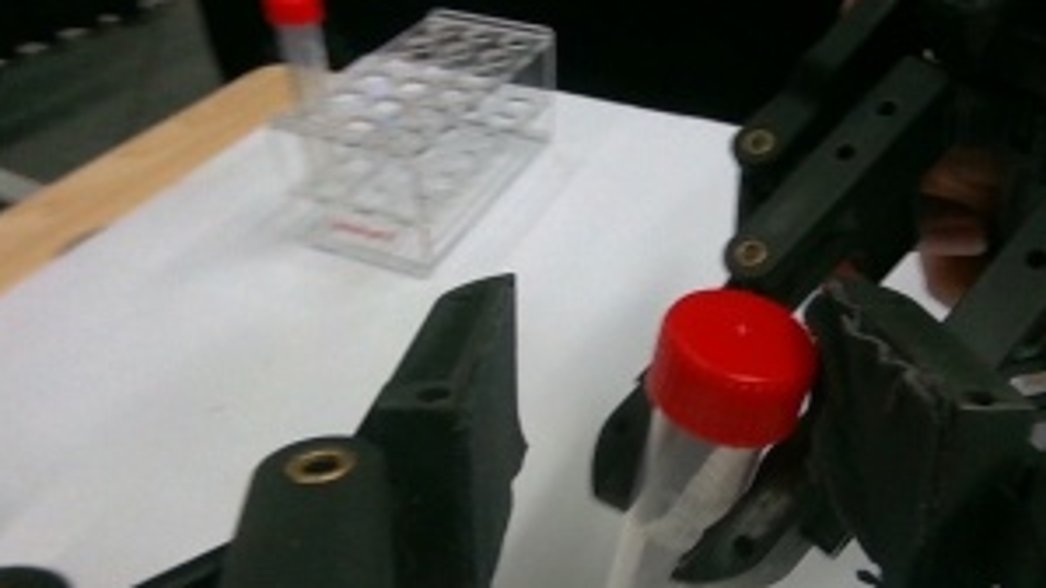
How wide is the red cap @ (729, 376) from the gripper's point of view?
1.9 cm
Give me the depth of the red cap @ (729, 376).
9.3 cm
